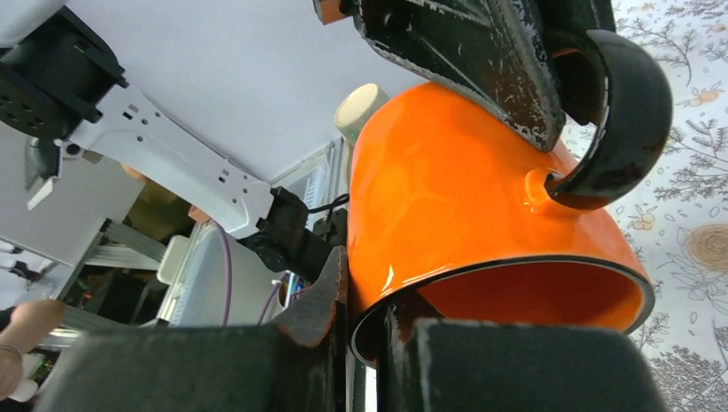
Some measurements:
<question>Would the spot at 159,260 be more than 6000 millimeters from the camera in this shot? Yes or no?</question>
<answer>No.</answer>
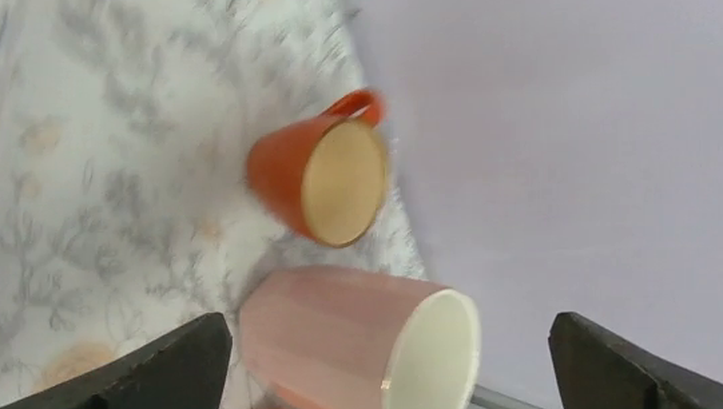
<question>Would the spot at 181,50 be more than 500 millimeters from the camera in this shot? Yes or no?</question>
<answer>No.</answer>
